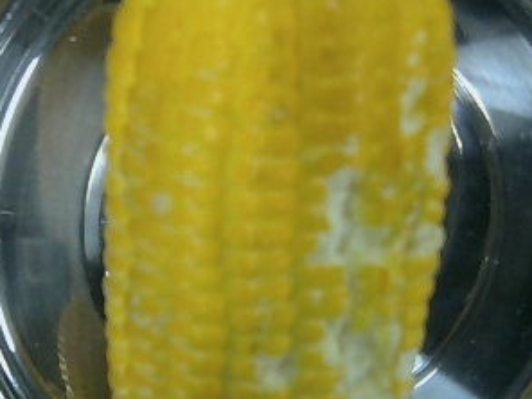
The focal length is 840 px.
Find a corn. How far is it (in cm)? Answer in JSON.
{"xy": [279, 65], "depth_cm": 10.7}
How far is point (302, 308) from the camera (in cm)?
11.5
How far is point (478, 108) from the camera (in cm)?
25.9
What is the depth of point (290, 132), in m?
0.108
